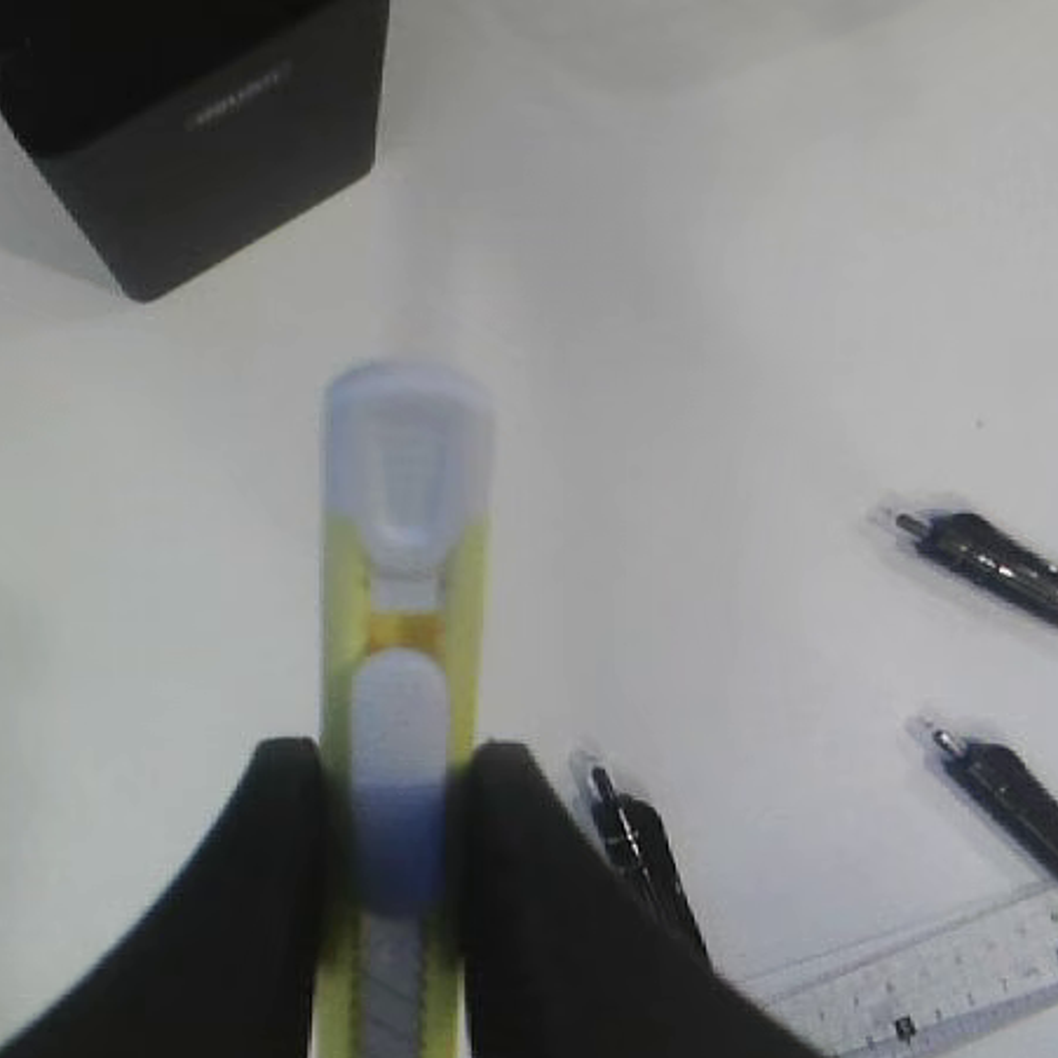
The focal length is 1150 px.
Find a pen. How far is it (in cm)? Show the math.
Location: (988, 772)
Opposite edges: (1013, 837), (1053, 797)
Size in the image = √((1053 - 1013)² + (837 - 797)²) = 57 px
Physical size ≈ 1.4 cm
Depth = focal length × physical size / size in the image = 1150 × 1.4 / 57 = 28.2 cm
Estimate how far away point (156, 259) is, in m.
0.27
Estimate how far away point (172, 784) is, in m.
0.29
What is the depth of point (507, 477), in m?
0.30
